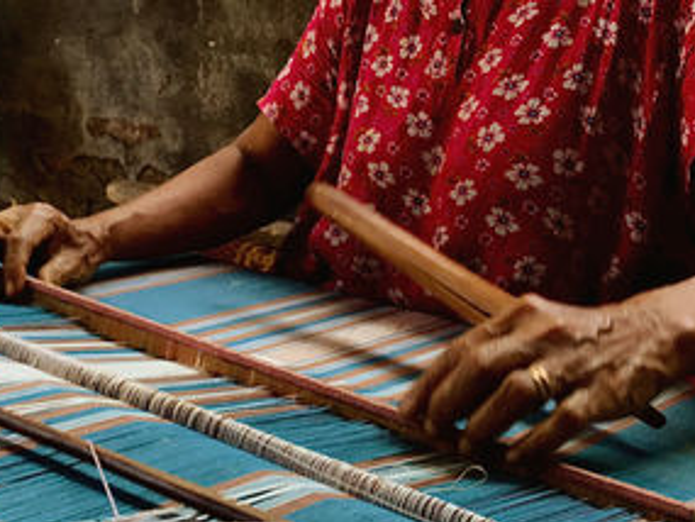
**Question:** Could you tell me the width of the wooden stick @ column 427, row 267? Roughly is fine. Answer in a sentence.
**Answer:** The breadth of the wooden stick @ column 427, row 267 is about 24 mm.

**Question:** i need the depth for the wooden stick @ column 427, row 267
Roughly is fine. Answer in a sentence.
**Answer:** The wooden stick @ column 427, row 267 sits 1118 mm from the camera.

